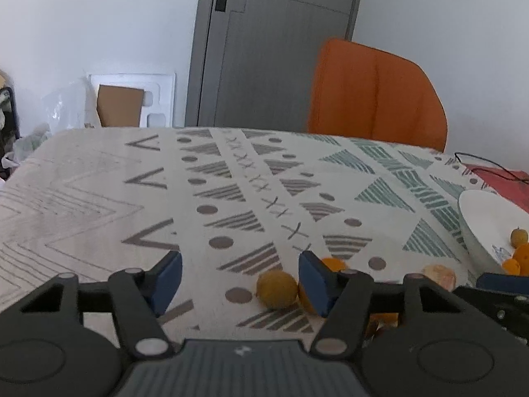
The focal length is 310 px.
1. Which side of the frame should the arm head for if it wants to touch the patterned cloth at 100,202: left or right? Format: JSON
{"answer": "left"}
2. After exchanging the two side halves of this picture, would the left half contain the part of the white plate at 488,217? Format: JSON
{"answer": "yes"}
